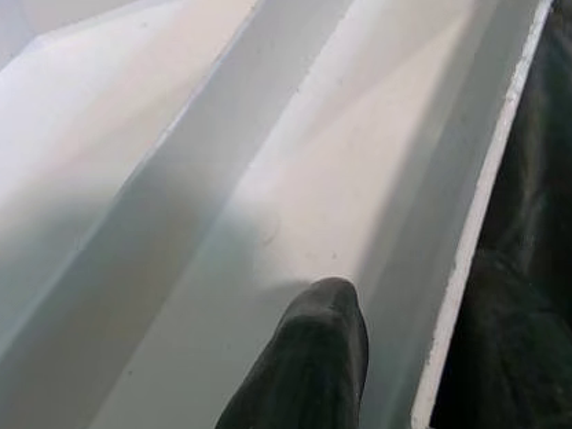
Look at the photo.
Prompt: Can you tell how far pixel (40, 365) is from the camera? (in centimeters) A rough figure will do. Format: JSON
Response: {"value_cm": 10}

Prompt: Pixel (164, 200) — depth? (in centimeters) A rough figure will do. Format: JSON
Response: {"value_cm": 13}

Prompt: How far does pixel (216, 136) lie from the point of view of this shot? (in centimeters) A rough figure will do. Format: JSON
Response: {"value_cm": 14}

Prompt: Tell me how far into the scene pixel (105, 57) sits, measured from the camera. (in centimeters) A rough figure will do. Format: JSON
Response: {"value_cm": 23}

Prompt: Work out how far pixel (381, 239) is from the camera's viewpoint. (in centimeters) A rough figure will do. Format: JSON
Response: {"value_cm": 13}

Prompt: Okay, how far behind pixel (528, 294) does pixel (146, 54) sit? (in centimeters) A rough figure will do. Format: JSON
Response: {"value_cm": 15}

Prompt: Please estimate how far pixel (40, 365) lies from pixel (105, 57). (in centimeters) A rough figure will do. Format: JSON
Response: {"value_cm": 16}

